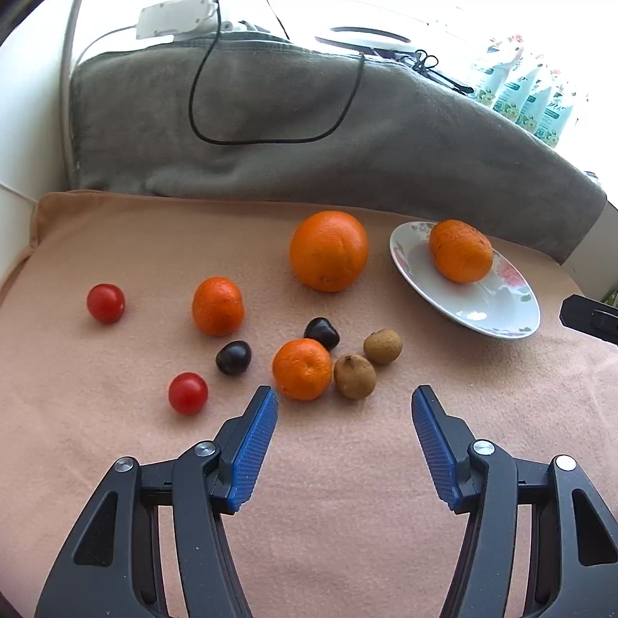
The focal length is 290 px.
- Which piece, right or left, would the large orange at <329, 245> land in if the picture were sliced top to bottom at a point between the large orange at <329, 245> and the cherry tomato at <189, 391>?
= right
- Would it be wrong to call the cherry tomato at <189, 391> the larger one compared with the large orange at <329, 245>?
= yes
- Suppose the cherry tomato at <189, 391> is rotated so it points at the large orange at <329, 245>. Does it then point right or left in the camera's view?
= right
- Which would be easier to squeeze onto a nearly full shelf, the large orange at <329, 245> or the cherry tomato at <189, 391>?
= the cherry tomato
